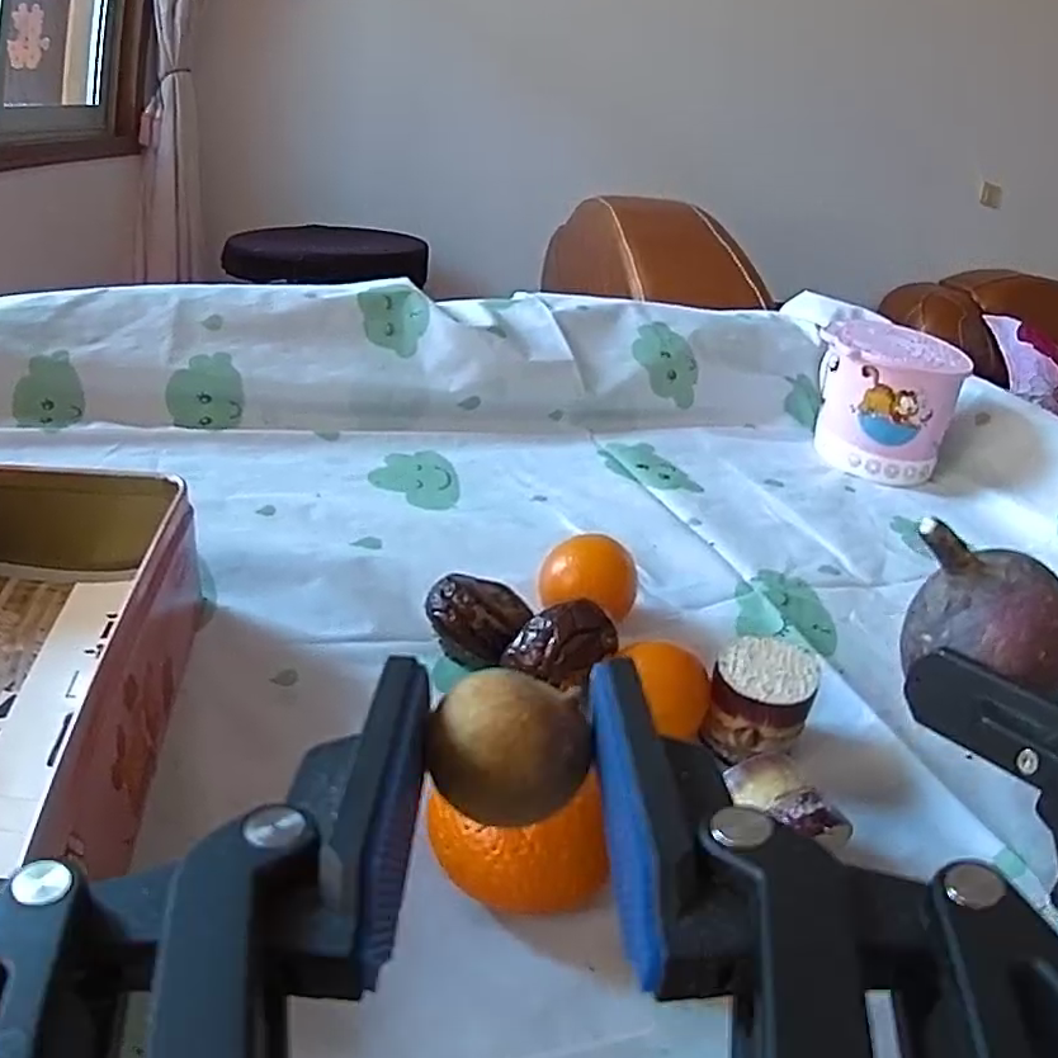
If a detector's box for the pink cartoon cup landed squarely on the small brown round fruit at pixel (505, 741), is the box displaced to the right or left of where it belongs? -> Left
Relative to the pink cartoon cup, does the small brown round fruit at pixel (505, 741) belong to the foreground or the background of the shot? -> The foreground
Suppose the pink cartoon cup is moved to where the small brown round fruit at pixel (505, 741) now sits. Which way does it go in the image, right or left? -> Left
